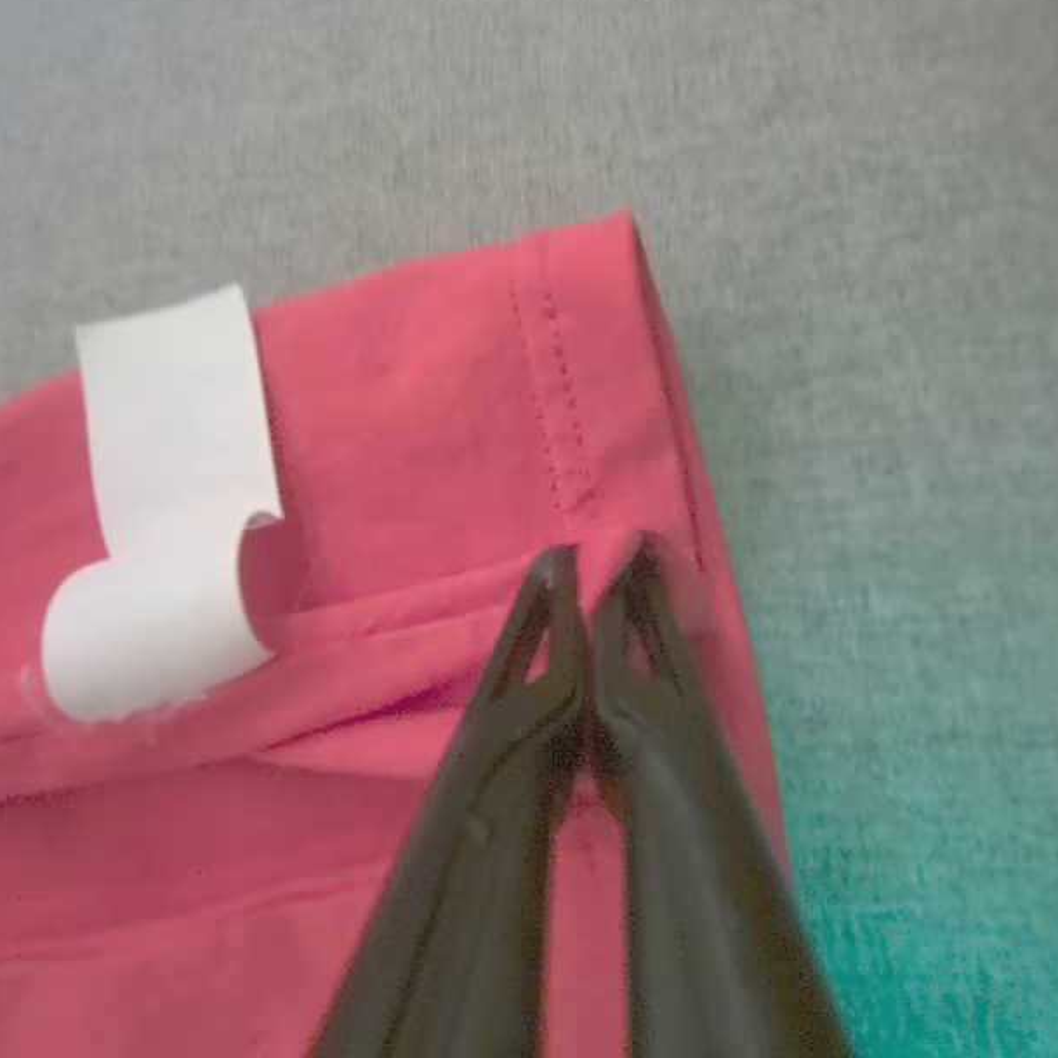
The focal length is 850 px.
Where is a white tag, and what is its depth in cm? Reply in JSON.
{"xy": [160, 502], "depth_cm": 11.6}
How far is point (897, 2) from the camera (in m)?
0.148
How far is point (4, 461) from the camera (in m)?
0.123
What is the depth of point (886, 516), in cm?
11.7
